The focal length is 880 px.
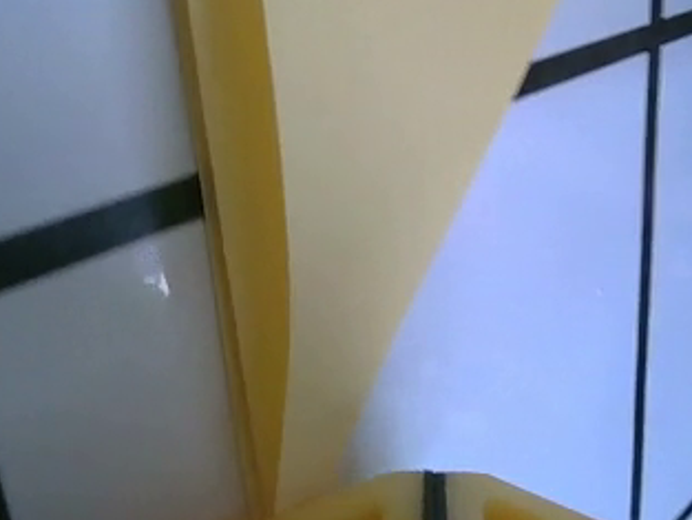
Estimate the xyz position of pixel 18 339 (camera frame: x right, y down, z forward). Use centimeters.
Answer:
(-2.4, 0.6, 6.7)

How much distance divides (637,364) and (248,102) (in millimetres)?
93

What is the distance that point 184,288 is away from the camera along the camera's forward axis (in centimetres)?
7.6

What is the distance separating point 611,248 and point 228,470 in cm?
6.8

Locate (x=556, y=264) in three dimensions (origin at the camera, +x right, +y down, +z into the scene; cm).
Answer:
(2.8, 0.1, 11.7)

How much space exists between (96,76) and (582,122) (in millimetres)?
69

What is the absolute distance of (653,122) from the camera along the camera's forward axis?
12.6 cm

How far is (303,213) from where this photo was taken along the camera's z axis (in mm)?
83

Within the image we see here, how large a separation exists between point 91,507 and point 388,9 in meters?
0.05

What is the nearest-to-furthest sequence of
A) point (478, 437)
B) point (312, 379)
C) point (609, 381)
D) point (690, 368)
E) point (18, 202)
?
point (18, 202) → point (312, 379) → point (478, 437) → point (609, 381) → point (690, 368)

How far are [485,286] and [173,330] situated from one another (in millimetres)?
44

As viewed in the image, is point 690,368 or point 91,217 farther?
point 690,368

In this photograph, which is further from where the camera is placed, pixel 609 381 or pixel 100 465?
pixel 609 381

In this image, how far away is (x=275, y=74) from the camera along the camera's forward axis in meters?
0.08

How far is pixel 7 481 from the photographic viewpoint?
70 mm

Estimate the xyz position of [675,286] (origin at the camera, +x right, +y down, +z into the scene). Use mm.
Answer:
(56, 5, 146)

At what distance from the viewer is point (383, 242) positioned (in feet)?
0.30

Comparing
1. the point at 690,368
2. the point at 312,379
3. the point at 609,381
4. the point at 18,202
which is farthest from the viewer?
the point at 690,368

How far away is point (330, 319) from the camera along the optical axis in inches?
3.51

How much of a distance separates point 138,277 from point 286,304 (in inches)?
0.63

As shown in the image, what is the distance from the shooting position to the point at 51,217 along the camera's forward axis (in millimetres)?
66

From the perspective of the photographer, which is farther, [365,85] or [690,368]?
[690,368]

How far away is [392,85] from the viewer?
0.283 ft
